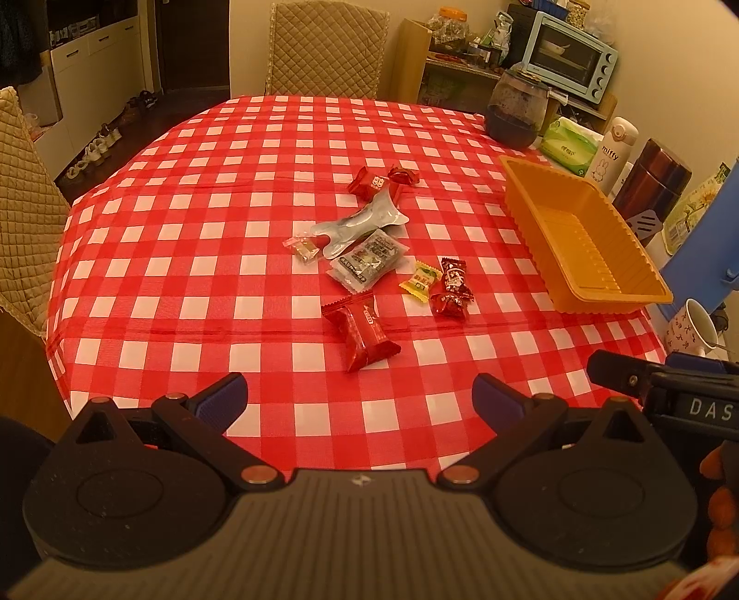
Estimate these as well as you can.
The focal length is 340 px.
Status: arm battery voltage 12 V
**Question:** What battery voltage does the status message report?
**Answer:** 12 V

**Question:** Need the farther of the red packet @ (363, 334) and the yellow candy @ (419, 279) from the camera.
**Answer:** The yellow candy.

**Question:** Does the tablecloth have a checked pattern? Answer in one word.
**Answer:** Yes

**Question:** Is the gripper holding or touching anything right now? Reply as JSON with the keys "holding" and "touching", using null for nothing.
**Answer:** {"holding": null, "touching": null}

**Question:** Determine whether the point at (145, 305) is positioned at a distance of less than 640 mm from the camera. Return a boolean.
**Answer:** True

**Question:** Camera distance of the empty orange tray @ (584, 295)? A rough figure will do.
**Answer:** 296 mm.

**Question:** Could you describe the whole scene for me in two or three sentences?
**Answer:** A gripper with two dark jaws faces a table covered by a checked red and white cloth, with several small wrapped snacks scattered in the middle. An orange tray sits on the right, near bottles, a mug and other household items. Quilted chairs stand around the table, and there are shoes on the floor and a small oven in the background.

